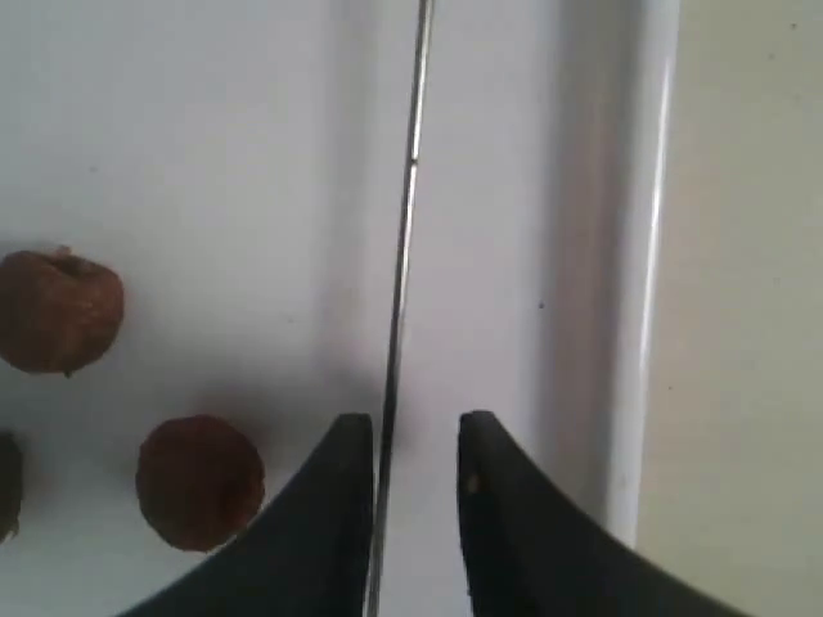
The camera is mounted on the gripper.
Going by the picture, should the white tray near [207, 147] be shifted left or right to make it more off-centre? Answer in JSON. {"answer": "left"}
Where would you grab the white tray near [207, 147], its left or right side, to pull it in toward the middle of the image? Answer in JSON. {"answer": "right"}
